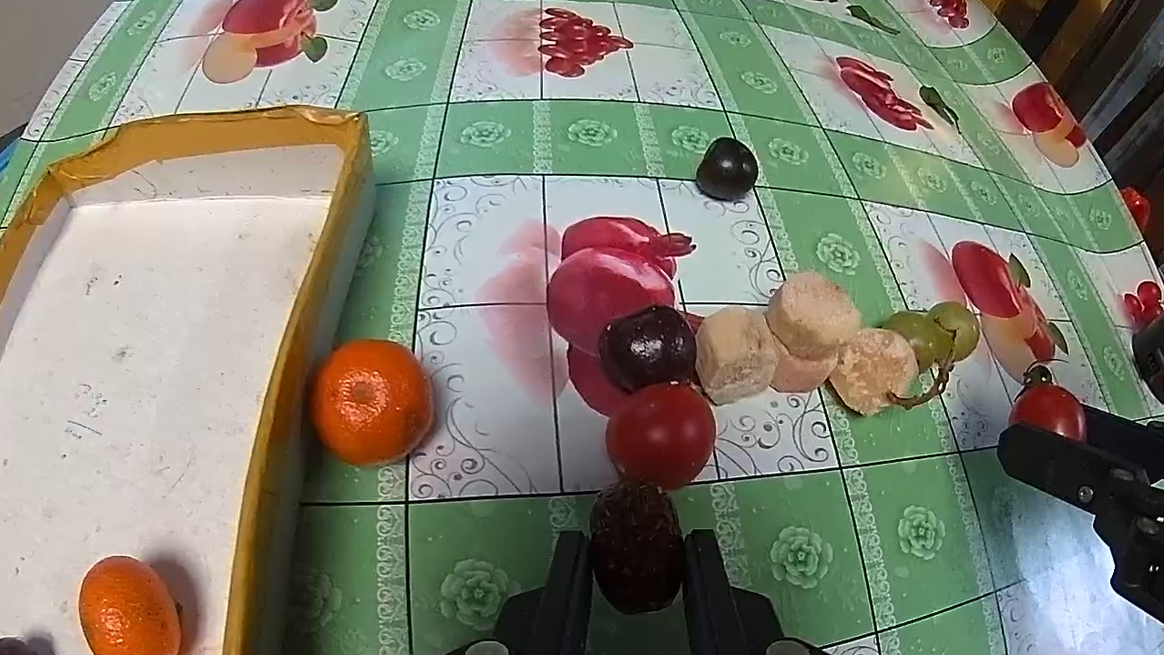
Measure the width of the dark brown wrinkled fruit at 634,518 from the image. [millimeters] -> 19 mm.
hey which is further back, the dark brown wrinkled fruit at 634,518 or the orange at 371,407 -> The orange.
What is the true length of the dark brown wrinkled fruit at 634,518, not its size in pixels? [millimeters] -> 29 mm.
